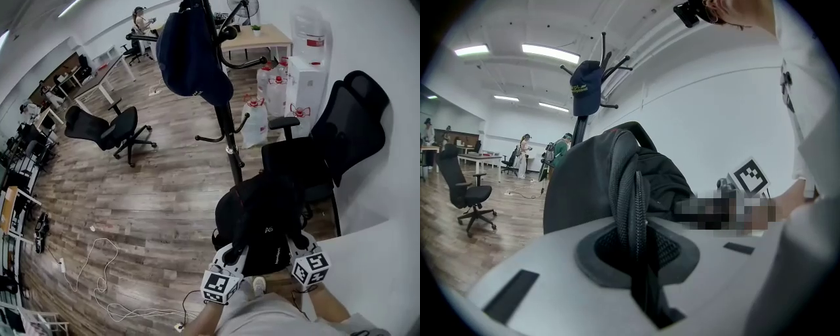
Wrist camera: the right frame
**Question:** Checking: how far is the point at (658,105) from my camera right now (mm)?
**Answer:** About 1234 millimetres.

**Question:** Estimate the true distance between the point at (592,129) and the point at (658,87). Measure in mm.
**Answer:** About 3740 millimetres.

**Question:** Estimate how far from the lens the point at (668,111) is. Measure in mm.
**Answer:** The point at (668,111) sits about 1099 millimetres away.

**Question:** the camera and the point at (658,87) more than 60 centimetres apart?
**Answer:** yes

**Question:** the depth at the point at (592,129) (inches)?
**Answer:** I'd say 166.4 inches.

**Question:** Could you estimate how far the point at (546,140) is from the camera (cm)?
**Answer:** About 345.9 centimetres.

